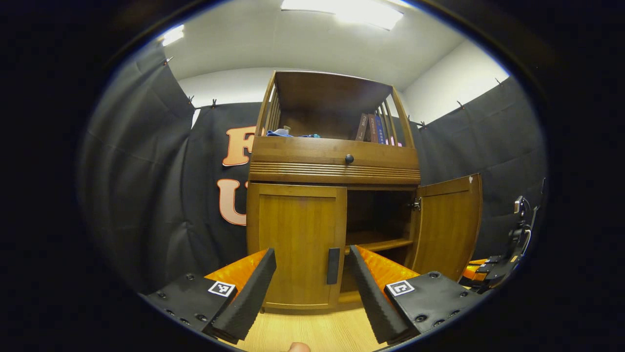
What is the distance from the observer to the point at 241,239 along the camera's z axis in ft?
2.647

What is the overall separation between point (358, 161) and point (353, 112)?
0.567 metres

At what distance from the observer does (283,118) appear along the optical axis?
0.827 metres

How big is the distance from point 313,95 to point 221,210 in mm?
899

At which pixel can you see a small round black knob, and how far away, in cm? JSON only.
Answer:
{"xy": [349, 158], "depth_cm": 41.4}

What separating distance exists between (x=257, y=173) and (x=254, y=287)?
360 mm

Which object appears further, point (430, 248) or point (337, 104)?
point (337, 104)

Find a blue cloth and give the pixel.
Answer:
[288, 133]

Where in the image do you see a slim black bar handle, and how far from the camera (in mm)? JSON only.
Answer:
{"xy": [333, 266], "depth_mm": 373}

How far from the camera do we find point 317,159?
42.5 centimetres

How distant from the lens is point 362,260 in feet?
0.369

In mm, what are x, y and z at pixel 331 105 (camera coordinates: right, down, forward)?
(114, -461, 786)

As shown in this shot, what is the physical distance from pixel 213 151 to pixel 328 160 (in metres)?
0.825

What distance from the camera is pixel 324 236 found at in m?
0.395

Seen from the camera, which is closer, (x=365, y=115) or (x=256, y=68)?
(x=365, y=115)

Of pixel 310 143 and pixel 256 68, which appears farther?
pixel 256 68

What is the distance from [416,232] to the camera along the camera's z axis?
1.354 ft

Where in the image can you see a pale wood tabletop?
[312, 333]

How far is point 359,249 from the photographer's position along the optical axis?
13.5cm

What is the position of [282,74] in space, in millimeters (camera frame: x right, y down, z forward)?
(-133, -553, 570)

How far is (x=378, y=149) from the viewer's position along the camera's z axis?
444mm
